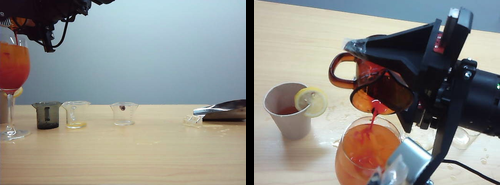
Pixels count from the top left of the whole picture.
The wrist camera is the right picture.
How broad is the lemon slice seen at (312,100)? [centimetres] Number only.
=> 5.4
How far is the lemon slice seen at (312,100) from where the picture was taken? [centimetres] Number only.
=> 36.8
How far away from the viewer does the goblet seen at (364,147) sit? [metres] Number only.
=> 0.238
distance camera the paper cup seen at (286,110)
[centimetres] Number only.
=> 41.5
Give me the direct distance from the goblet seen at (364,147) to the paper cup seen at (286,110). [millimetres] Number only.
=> 254
